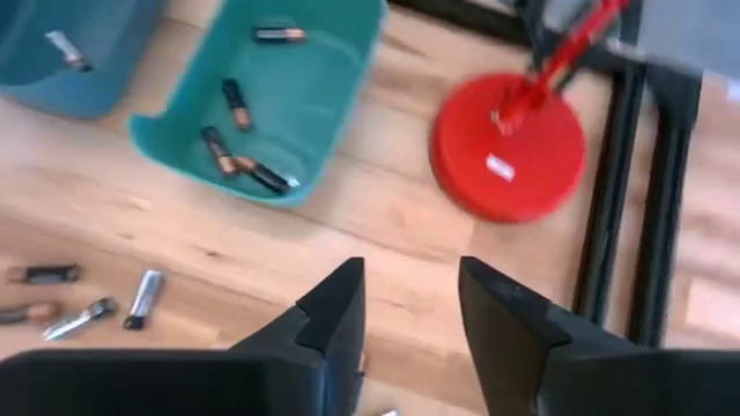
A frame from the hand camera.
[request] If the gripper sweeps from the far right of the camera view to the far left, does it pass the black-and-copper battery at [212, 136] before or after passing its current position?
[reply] After.
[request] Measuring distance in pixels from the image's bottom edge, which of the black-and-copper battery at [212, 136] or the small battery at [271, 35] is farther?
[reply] The small battery.
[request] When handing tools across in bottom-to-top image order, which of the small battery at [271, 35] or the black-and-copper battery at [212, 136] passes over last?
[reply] The small battery.
